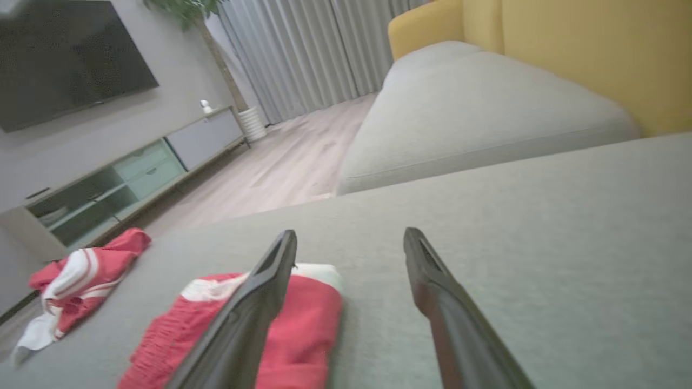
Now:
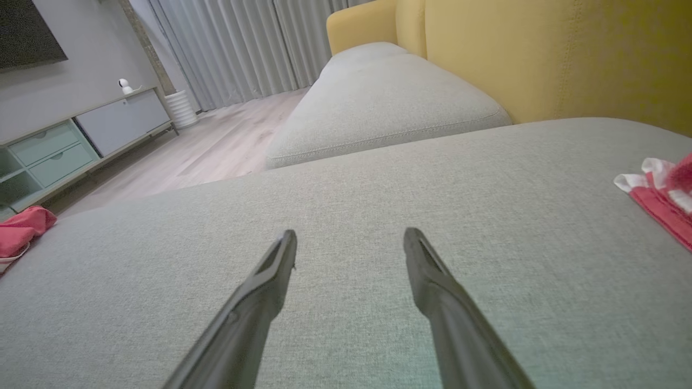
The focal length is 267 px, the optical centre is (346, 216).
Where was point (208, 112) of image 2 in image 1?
[275, 125]
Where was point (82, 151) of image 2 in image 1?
[171, 166]
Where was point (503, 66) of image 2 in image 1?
[622, 60]
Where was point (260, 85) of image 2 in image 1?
[322, 96]
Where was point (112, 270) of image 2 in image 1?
hidden
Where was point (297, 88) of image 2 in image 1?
[358, 96]
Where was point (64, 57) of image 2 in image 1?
[156, 84]
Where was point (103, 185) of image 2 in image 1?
[188, 195]
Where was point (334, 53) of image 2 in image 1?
[396, 57]
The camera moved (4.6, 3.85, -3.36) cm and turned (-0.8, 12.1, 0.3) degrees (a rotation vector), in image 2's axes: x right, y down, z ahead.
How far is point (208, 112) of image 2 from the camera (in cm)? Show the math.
Same point in image 1: (275, 125)
Lens distortion: small
Without the rotation = (275, 125) rotated by (0.8, -12.1, -0.3) degrees = (209, 113)
Shift in x = 209 - 208 = 1 px, too small to triangulate
Depth ≈ 354.3 cm
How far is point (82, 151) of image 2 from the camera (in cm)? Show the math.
Same point in image 1: (171, 166)
Lens distortion: too large to triangulate
Depth ≈ 179.3 cm
